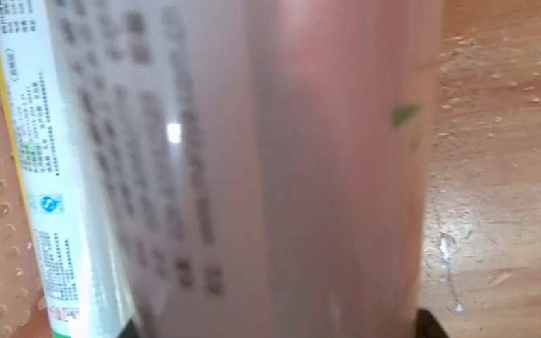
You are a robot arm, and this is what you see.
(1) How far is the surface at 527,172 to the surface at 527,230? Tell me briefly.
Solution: Somewhere around 3.0 cm.
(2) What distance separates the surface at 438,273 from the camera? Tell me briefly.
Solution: Somewhere near 26.5 cm.
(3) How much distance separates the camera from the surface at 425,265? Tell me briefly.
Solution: 26.6 cm, roughly.
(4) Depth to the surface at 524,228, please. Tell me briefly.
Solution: Estimated at 23.9 cm.
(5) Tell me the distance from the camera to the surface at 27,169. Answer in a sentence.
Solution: It's about 22.7 cm away.
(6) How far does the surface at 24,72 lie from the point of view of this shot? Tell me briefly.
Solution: 20.8 cm from the camera.
